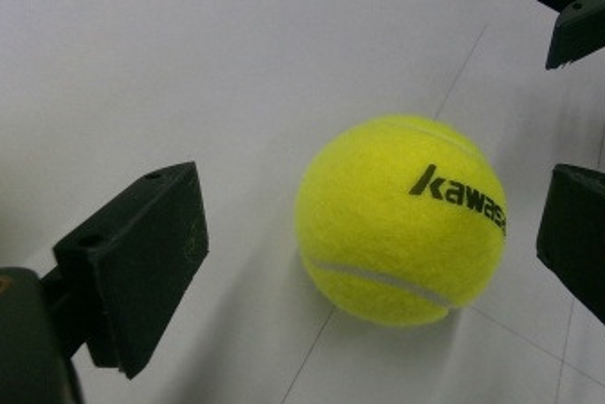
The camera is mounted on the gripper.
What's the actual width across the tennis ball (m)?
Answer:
0.059 m, roughly.
